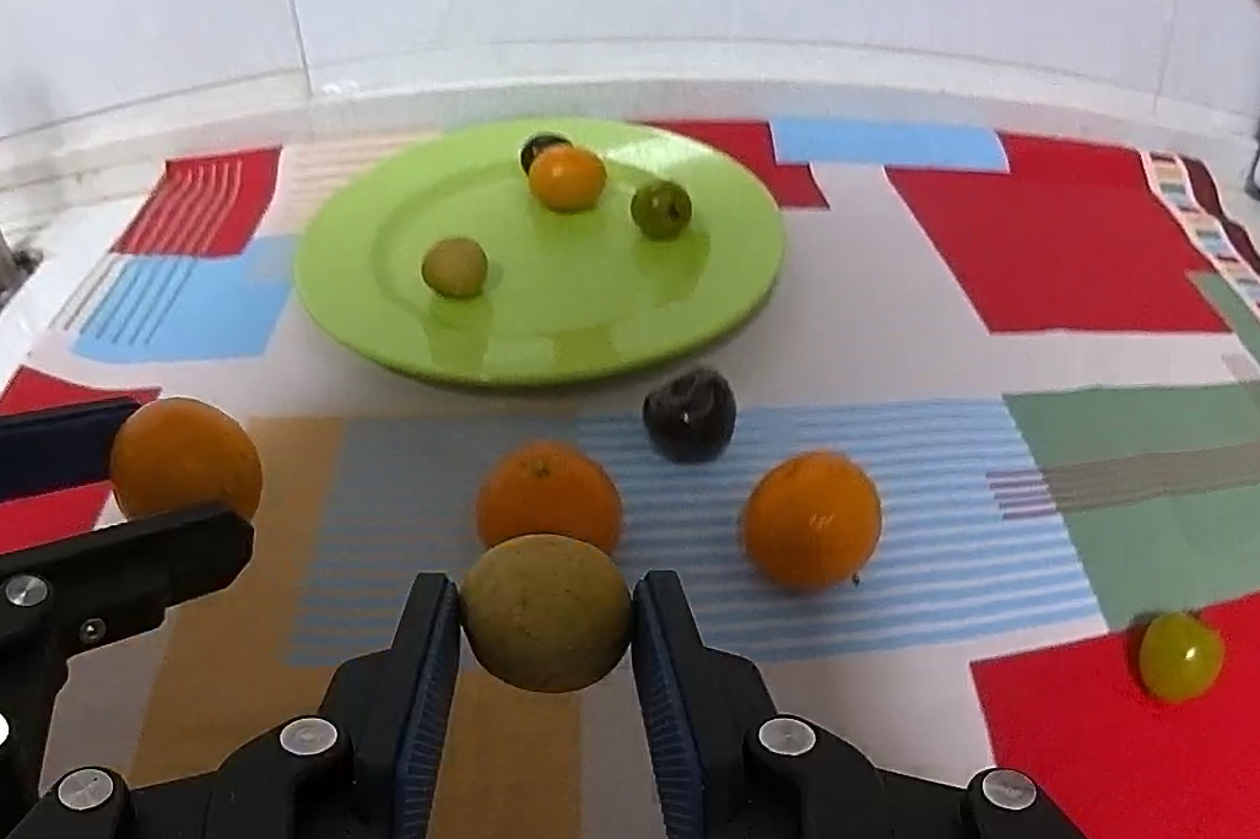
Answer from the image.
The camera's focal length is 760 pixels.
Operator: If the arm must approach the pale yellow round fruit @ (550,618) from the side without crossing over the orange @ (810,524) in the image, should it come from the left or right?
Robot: left
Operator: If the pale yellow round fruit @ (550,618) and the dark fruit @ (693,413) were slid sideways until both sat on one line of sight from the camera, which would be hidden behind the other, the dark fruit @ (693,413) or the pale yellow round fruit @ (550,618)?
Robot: the dark fruit
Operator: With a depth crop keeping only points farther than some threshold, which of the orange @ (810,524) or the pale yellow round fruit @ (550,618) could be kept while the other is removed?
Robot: the orange
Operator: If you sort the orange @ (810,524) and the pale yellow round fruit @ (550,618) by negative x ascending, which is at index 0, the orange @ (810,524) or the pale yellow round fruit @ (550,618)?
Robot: the orange
